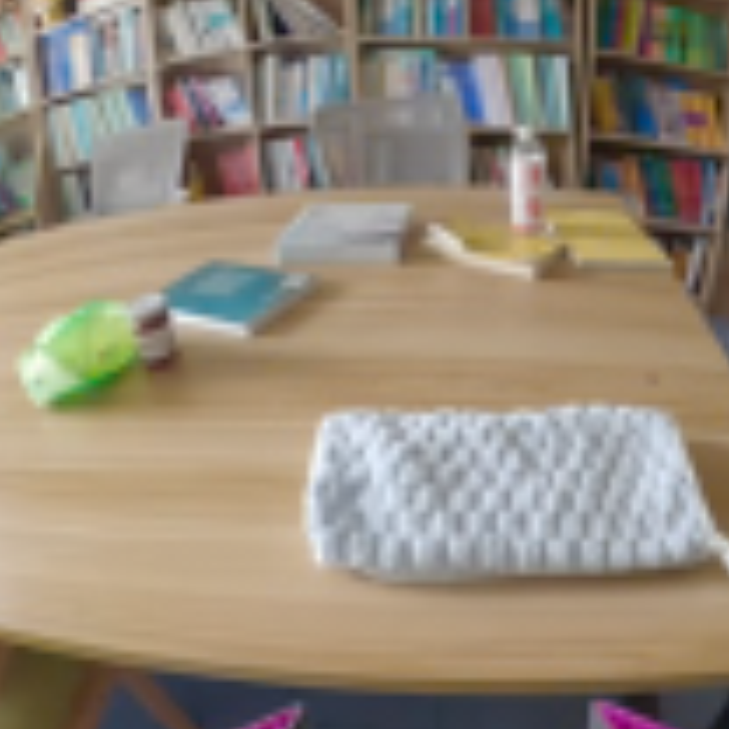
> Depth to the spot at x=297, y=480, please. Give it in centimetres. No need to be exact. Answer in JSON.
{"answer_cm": 58}
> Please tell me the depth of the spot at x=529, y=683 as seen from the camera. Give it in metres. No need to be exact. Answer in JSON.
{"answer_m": 0.38}
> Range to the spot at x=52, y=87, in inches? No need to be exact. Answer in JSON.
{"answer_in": 89}
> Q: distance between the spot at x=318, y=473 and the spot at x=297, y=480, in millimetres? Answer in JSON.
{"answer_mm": 69}
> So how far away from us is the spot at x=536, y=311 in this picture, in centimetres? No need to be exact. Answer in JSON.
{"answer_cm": 84}
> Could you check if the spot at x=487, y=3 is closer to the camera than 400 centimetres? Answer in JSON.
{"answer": true}
